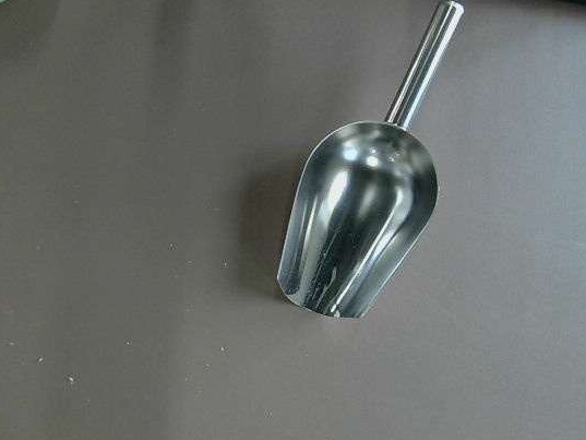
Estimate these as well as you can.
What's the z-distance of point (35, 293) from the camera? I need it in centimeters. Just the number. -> 36.9
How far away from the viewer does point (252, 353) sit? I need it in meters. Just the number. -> 0.382
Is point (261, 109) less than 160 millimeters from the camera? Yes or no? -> No.
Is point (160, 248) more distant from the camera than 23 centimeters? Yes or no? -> Yes.
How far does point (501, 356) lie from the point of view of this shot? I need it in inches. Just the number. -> 15.7
